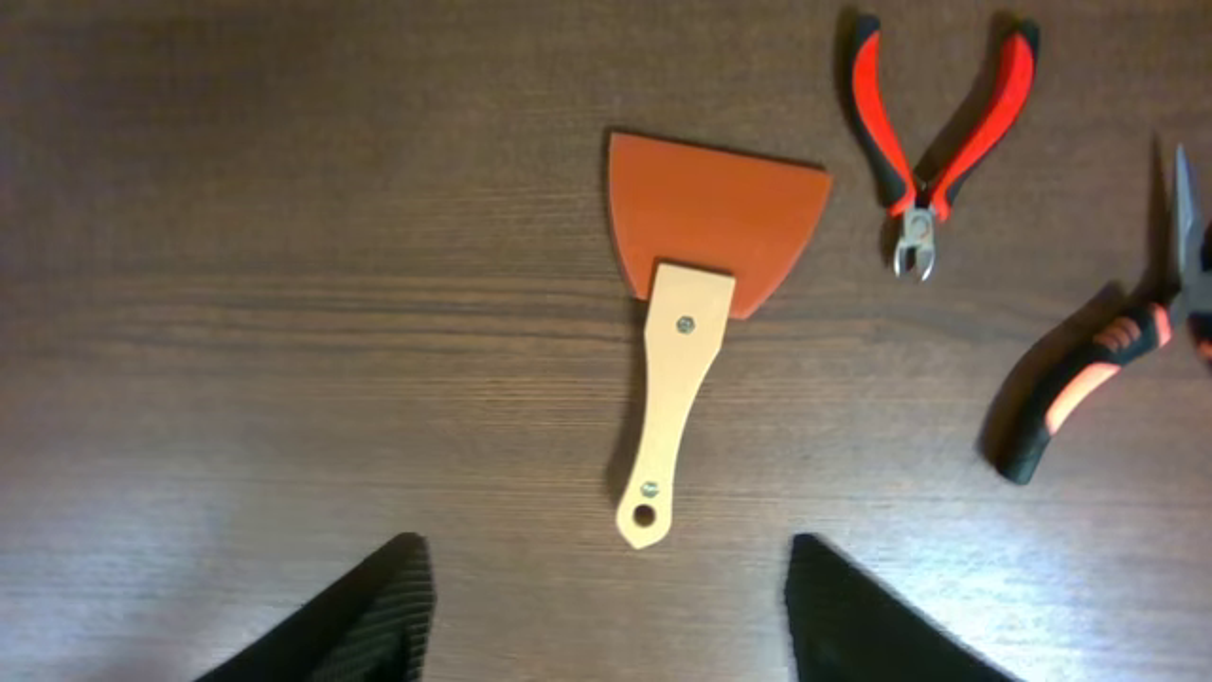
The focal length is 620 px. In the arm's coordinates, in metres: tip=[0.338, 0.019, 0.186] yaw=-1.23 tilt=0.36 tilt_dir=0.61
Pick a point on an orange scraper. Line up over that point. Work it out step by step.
Orange scraper: pixel (712, 209)
Spot straight below the gripper: (643, 381)
Error right in the picture ~ 0.030 m
Error up in the picture ~ 0.079 m
Picture right, in the arm's axes = (cos(yaw), sin(yaw)) = (cos(-1.23), sin(-1.23)) = (0.334, -0.942)
Picture up, in the arm's axes = (-sin(yaw), cos(yaw)) = (0.942, 0.334)
Move = error right * picture right + error up * picture up = 0.030 * (0.334, -0.942) + 0.079 * (0.942, 0.334) = (0.084, -0.002) m
Goal = tip + move = (0.338, 0.019) + (0.084, -0.002) = (0.422, 0.017) m
Distance to move = sqrt(0.084**2 + (-0.002)**2) = 0.084 m
Already lined up (within 0.02 m)? 0.084 >= 0.02, so no
